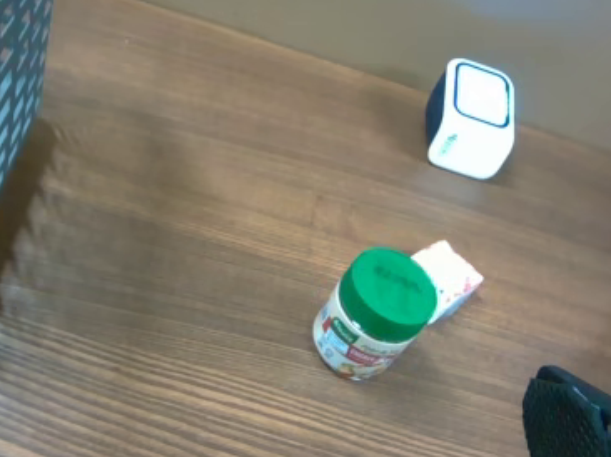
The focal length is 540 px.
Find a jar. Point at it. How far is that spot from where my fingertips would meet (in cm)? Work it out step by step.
Where the fingertips would meet: pixel (252, 395), depth ≈ 9.5 cm
Jar: pixel (378, 312), depth ≈ 36.0 cm
Forward = object depth − fingertip depth = 36.0 − 9.5 = 26.5 cm
Right of the fingertips ≈ 8.1 cm
Down from the fingertips ≈ 3.9 cm
Distance = √(forward² + right² + down²) = √(26.5² + 8.1² + 3.9²) = 28.0 cm
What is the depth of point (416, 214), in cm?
57.4
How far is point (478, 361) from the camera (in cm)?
46.2
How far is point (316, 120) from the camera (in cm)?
64.6
